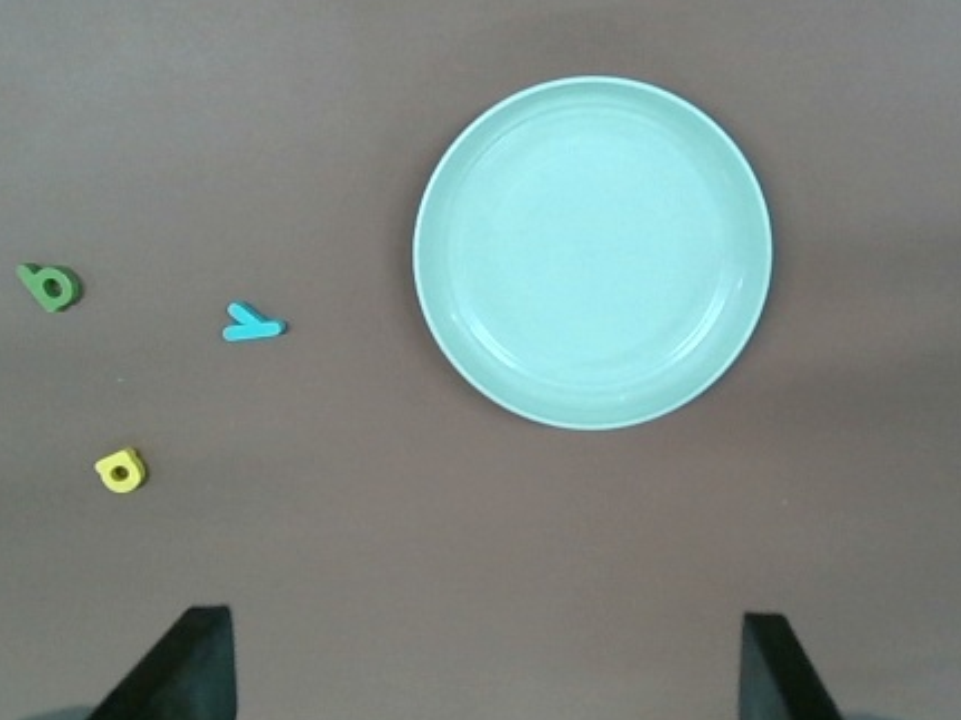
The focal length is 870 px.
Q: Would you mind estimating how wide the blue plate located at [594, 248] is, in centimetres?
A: 19.7cm
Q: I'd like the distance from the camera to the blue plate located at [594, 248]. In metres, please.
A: 0.498m
